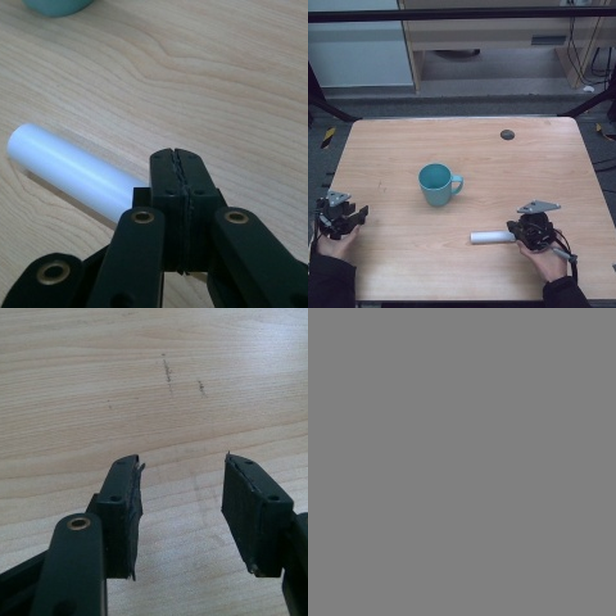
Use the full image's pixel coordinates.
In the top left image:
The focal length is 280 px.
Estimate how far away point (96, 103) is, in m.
0.187
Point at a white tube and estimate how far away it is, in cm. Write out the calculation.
Position in the image: (67, 169)
Edges: (61, 190), (82, 151)
Apparent span = sqrt((82 - 61)^2 + (190 - 151)^2) = 44 px
Real span: about 2.4 cm
Depth = focal length * real span / apparent span = 280 * 2.4 / 44 = 15.3 cm
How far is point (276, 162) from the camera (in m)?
0.156
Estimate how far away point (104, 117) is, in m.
0.182
